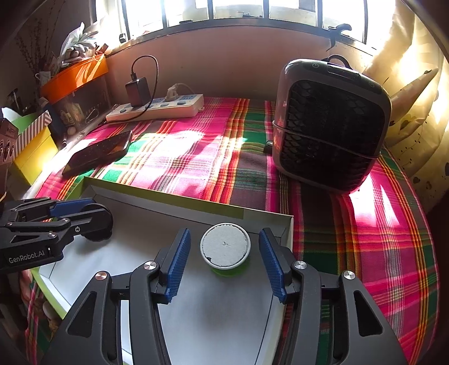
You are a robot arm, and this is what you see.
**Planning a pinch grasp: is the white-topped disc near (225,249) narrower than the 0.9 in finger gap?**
no

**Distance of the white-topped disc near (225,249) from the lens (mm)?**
109 mm

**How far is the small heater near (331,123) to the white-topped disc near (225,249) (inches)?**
5.2 in

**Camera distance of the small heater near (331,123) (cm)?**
12.0 cm

